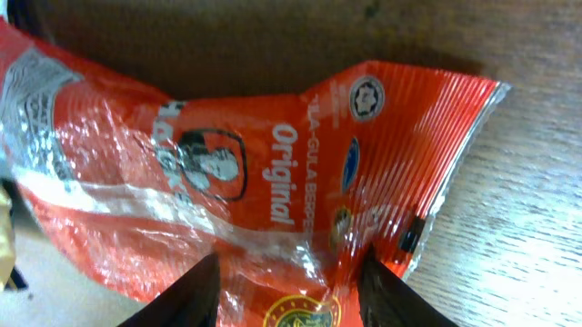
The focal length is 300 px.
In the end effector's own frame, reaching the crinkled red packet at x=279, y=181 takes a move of 0.1 inches left, 1.5 inches up and 0.4 inches back.
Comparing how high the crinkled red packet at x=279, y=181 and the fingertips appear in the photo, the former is higher.
